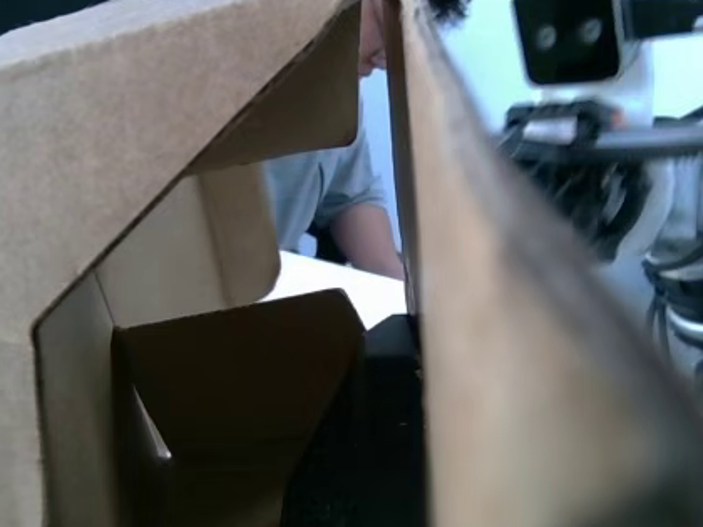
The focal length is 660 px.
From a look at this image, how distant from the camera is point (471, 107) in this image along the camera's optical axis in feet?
0.252

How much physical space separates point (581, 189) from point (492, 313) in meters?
0.211

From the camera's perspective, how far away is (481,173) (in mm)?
65

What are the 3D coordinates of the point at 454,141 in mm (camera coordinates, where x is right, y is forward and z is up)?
(11, 68, 13)

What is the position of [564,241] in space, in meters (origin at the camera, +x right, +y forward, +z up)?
(0.021, 0.065, 0.002)

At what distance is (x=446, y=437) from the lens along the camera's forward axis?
0.209 feet

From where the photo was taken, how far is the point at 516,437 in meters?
0.055

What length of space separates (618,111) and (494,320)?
20.1 centimetres

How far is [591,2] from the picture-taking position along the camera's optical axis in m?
0.221

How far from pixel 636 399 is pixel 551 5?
0.690ft

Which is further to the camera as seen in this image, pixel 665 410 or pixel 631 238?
pixel 631 238

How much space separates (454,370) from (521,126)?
0.206 m

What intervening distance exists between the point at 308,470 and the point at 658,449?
0.038 metres

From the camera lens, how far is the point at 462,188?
66 mm

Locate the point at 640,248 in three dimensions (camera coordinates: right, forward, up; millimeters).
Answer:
(129, 291, 7)

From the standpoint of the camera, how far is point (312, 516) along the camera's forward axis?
6.9cm

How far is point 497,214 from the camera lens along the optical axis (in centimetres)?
6.3

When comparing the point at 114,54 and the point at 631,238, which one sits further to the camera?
the point at 631,238

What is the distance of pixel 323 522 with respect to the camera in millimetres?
69
